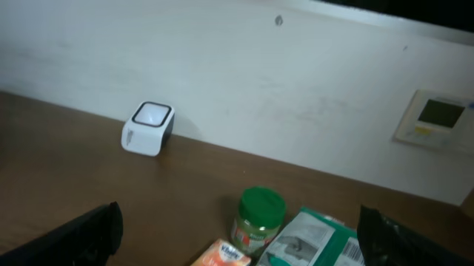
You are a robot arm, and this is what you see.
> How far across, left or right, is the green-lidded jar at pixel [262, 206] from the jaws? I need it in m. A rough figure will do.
0.04 right
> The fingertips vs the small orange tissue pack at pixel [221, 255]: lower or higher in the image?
higher
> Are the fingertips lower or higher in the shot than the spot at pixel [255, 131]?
lower
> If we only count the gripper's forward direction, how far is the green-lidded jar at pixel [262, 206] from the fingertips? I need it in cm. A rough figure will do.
19
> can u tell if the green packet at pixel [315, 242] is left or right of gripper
right
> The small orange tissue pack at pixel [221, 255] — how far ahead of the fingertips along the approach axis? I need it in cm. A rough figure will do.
15
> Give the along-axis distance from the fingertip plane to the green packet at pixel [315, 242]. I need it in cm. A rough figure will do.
17
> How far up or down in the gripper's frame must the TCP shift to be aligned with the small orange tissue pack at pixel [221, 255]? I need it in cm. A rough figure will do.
21 down
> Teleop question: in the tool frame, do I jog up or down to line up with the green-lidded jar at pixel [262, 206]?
down
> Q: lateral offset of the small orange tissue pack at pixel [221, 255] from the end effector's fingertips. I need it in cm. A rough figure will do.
2 left
